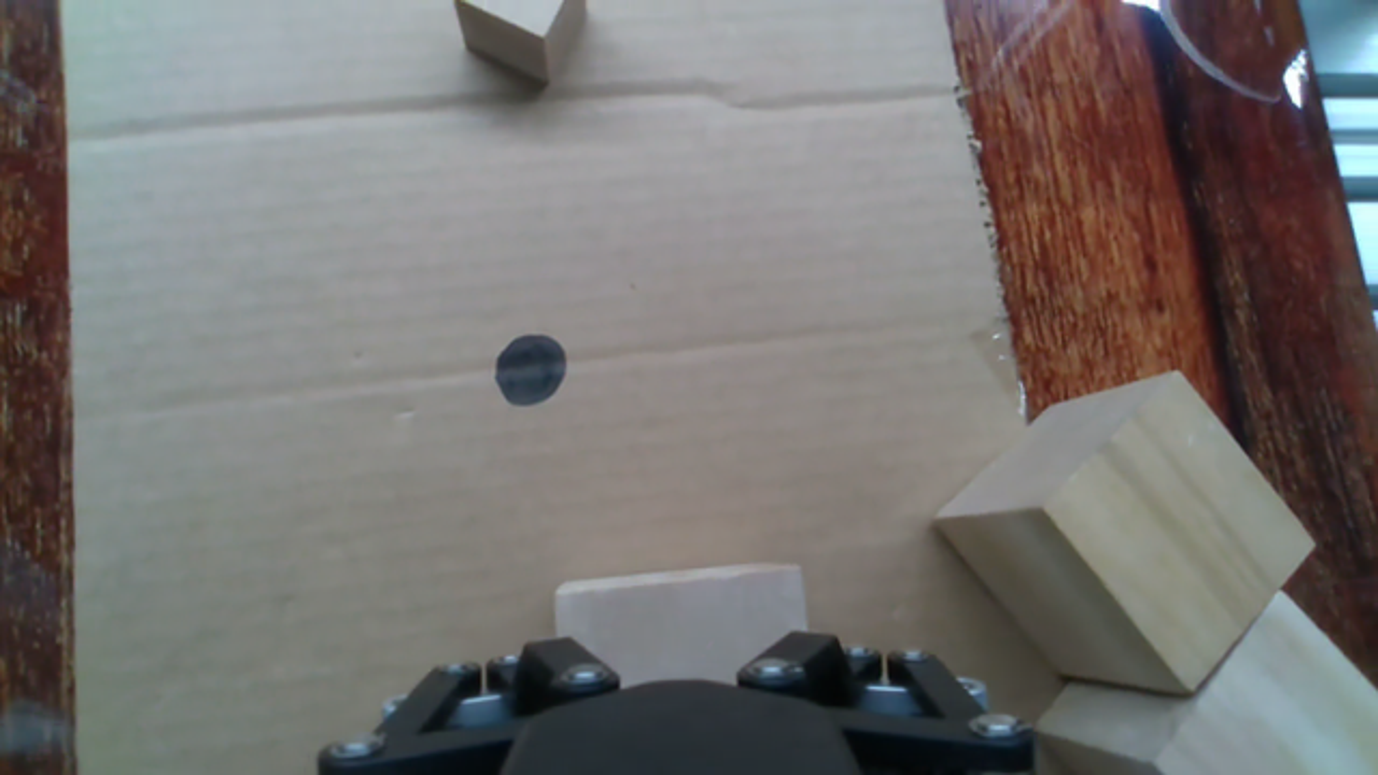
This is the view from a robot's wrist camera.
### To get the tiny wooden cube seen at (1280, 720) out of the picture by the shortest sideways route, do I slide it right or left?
right

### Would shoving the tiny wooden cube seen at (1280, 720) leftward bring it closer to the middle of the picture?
yes

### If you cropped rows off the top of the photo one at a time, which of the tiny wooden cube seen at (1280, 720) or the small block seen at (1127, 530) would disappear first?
the small block

